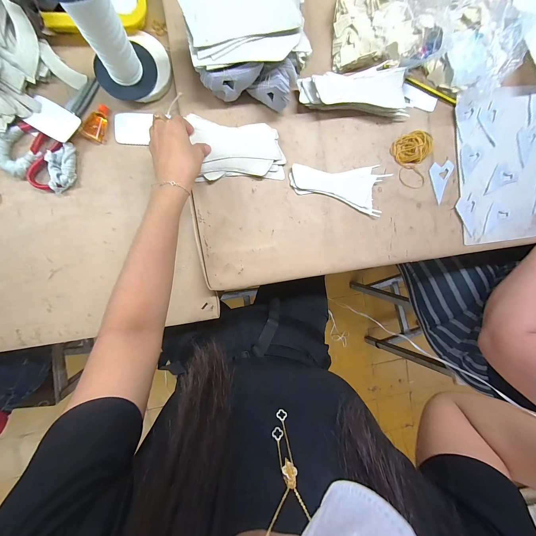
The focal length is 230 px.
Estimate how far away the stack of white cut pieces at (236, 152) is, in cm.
40.4
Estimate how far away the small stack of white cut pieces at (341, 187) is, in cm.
43.4
